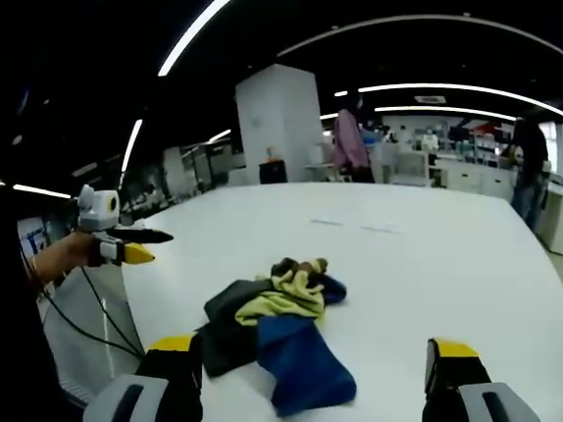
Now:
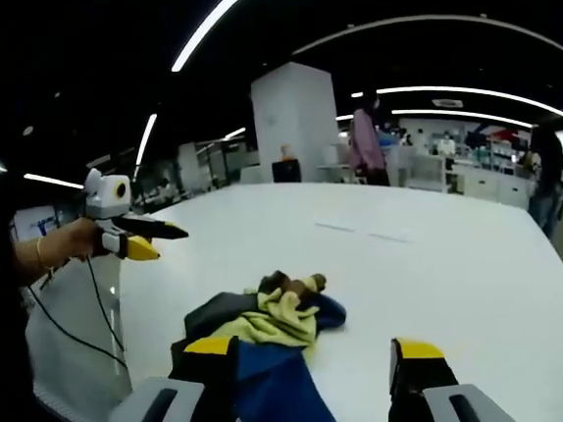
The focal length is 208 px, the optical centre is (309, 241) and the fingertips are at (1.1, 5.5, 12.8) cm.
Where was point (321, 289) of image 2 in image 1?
[323, 271]
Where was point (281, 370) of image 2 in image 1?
[297, 336]
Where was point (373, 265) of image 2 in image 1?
[365, 252]
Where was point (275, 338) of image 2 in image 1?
[292, 309]
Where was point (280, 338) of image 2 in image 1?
[296, 309]
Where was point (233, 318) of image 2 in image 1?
[254, 297]
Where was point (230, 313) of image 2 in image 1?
[250, 294]
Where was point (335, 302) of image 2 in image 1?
[336, 281]
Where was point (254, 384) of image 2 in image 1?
[276, 348]
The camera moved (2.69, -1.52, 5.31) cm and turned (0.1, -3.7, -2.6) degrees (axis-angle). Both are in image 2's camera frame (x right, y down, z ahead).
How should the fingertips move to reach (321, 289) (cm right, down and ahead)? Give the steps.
Same point in image 1: (323, 271)
Lens distortion: small
With the camera's turn undone = (323, 271) rotated by (-0.1, 3.7, 2.6) degrees = (335, 272)
Parallax in y = 272 - 289 = -17 px
Pixels from centre = 272 - 241 = 31 px
Depth = (focal length * move down - pixels from centre * move ahead) / parallax = (208 * (-1.52) - 31 * 5.31) / (-17) = (-316.16 - 164.61) / (-17) = -480.77 / (-17) = 28.3 cm
Right of the camera = (x - centre x) * depth / focal length = (321 - 309) * 28.3 / 208 = 1.6 cm
Down from the camera = (y - centre y) * depth / focal length = (289 - 241) * 28.3 / 208 = 6.5 cm
From the fingertips = (right, down, depth) - fingertips = (1.6, 6.5, 28.3) - (1.1, 5.5, 12.8) = (0.5, 1.0, 15.5) cm
Is that point where the fingertips would close? no
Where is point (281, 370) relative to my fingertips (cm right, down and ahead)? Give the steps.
Same point in image 1: (297, 336)
Lens distortion: too large to triangulate
Depth ≈ 17.4 cm
Right of the camera ≈ -2.7 cm
Down from the camera ≈ 12.5 cm
From the fingertips = (right, down, depth) - fingertips = (-2.7, 12.5, 17.4) - (1.1, 5.5, 12.8) = (-3.8, 7.0, 4.6) cm
Is that point where the fingertips would close? no
